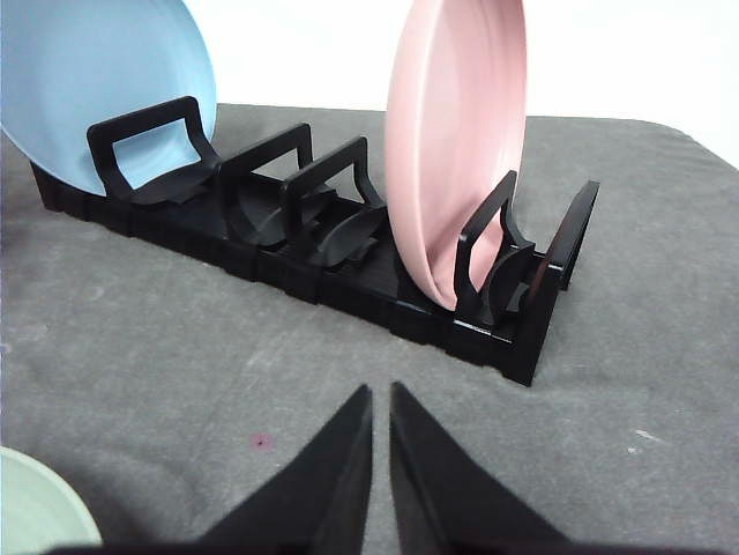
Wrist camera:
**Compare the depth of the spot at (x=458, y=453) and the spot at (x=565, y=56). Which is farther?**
The spot at (x=565, y=56).

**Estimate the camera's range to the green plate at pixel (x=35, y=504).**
Approximately 0.202 m.

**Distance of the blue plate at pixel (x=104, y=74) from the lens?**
Approximately 0.424 m.

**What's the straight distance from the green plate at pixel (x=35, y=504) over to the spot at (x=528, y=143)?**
Approximately 0.578 m.

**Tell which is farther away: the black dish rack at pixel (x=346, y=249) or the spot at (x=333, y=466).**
The black dish rack at pixel (x=346, y=249).

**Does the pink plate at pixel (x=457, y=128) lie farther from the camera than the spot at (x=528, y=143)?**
No.

